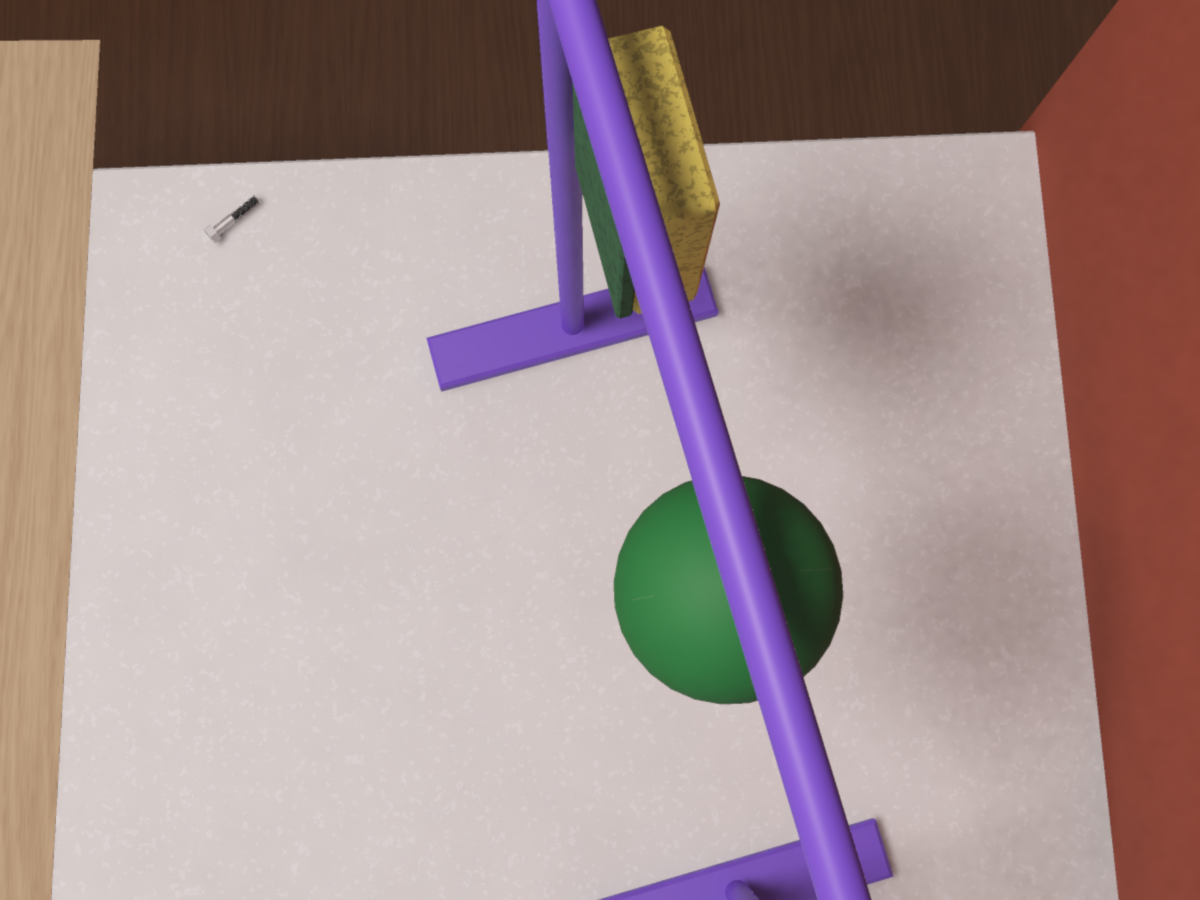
does the bolt near [230, 220] sit further than 40 centimeters away from the lens
Answer in JSON.
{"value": true}
For this photo, is the spot at pixel [768, 131] or the ball near [692, 600] closer to the camera? Answer in JSON.
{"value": "ball near [692, 600]"}
Estimate how far from the lens the spot at pixel [1145, 45] is. Use centimetres. Answer in JSON.
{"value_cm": 63.2}
Could you estimate how far the spot at pixel [655, 587] is from the camera in centimetres? Answer in JSON.
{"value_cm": 37.2}
how far away is the spot at pixel [468, 357] from the camera in this shot
Use centimetres. Answer in JSON.
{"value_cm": 74.8}
What is the distance between the camera and the spot at pixel [783, 576] in centimetres? Answer in JSON.
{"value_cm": 36.7}
What distance separates the spot at pixel [647, 486] from the camera in centimetres? Answer in JSON.
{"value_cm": 74.8}
Estimate the true distance between the spot at pixel [468, 357] and the bolt near [230, 220]. Use centimetres. Answer in JSON.
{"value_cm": 15.8}
